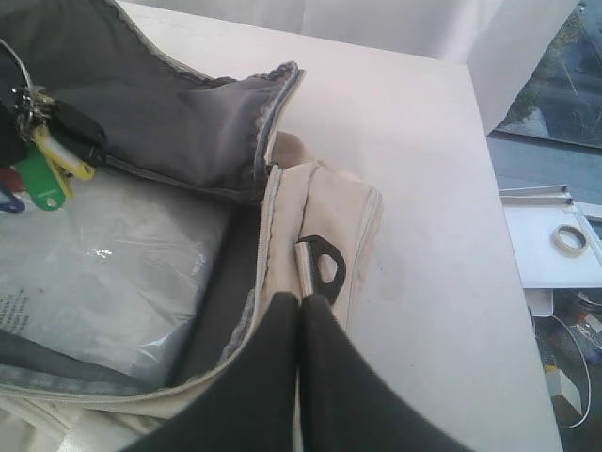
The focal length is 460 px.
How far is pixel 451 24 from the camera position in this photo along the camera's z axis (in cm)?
77.6

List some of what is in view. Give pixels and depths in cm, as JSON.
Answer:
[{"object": "tape roll", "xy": [570, 238], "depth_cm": 129.1}, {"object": "bag", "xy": [348, 217], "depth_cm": 32.4}, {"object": "key tags", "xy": [42, 160], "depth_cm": 32.0}]

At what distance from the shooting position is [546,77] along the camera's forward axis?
6.622 ft

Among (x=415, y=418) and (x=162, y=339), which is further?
(x=162, y=339)

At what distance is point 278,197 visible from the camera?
1.026 ft

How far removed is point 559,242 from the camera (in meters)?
1.26

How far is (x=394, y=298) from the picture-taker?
1.506 feet

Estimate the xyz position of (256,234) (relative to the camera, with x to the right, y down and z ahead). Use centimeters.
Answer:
(-3.5, 2.2, 37.5)

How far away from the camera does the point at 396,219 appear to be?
518 millimetres

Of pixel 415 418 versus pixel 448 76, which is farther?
pixel 448 76

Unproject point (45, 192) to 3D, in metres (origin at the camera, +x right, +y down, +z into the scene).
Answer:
(-0.183, -0.011, 0.337)

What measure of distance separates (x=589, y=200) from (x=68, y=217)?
173.5 cm

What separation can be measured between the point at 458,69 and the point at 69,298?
617mm

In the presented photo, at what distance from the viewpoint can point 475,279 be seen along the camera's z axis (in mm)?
487

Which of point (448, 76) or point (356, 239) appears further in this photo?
point (448, 76)

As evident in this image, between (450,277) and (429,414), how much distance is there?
142 millimetres

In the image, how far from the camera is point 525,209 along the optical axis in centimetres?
132.7

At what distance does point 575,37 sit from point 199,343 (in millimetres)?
2550
